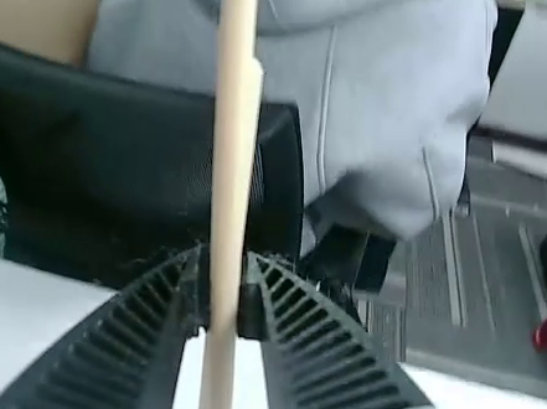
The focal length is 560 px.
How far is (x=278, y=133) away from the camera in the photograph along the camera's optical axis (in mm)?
420

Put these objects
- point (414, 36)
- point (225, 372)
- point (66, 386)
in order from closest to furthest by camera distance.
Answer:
point (66, 386), point (225, 372), point (414, 36)

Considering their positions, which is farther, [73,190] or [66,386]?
[73,190]

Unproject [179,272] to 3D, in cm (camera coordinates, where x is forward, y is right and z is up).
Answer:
(12.1, -2.0, -1.5)

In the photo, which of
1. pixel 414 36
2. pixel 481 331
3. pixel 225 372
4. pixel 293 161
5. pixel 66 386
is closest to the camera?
pixel 66 386

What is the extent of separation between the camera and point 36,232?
28.27 inches

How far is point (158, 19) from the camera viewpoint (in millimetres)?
648

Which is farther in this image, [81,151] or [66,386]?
[81,151]

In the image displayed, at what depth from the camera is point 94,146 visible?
570 millimetres

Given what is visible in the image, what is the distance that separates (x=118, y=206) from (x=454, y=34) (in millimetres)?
408

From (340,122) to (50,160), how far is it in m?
0.326

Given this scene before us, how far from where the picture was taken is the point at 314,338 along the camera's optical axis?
0.102 meters

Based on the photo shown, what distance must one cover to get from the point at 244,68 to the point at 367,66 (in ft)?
1.585

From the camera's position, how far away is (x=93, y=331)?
9.9 centimetres

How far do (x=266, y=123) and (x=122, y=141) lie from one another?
0.205 meters

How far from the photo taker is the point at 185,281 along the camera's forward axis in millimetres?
118

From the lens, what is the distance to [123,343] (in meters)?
0.097

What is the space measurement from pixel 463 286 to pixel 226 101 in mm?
1393

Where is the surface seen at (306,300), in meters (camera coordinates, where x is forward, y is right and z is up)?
(0.114, 0.007, -0.019)

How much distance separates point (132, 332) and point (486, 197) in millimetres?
1768

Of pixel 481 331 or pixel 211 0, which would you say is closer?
pixel 211 0

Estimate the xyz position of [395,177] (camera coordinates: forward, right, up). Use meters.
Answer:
(0.623, 0.135, 0.030)

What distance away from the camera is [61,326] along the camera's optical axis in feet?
1.463
